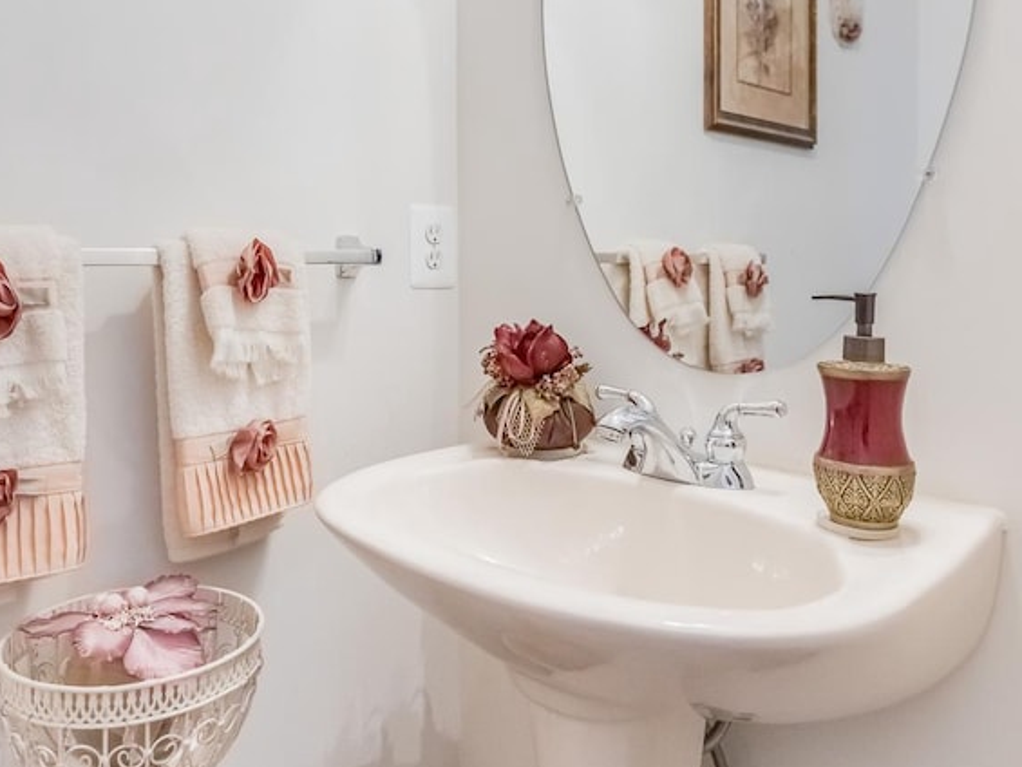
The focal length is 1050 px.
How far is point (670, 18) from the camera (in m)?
1.054
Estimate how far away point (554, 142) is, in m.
1.186
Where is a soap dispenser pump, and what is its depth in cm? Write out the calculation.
Pixel: (863, 431)
Edges: (858, 293), (867, 538)
Size in the image = √((867 - 858)² + (538 - 293)²) = 245 px
Actual size ≈ 19.2 cm
Depth = focal length × actual size / size in the image = 1050 × 19.2 / 245 = 82.3 cm
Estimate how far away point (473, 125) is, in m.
1.288
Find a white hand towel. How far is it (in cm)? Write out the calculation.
Pixel: (223, 427)
Edges: (183, 239), (245, 539)
Size in the image = √((245 - 183)² + (539 - 239)²) = 306 px
Actual size ≈ 29.3 cm
Depth = focal length × actual size / size in the image = 1050 × 29.3 / 306 = 100.5 cm
